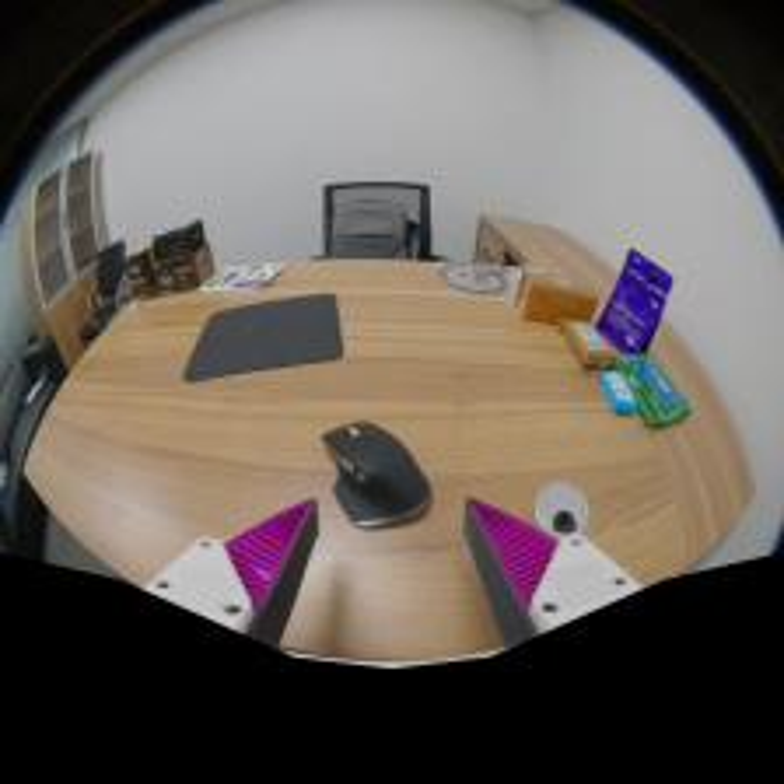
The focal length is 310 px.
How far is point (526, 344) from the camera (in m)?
0.469
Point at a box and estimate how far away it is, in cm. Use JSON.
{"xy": [544, 299], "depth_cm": 48.7}
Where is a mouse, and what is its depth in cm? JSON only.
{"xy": [379, 484], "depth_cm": 24.8}
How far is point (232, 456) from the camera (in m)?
0.303
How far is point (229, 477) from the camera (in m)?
0.284
